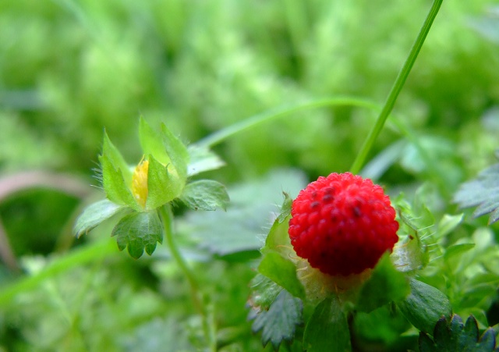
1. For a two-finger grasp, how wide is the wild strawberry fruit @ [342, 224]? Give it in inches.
0.5
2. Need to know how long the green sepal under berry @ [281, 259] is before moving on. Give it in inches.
0.4
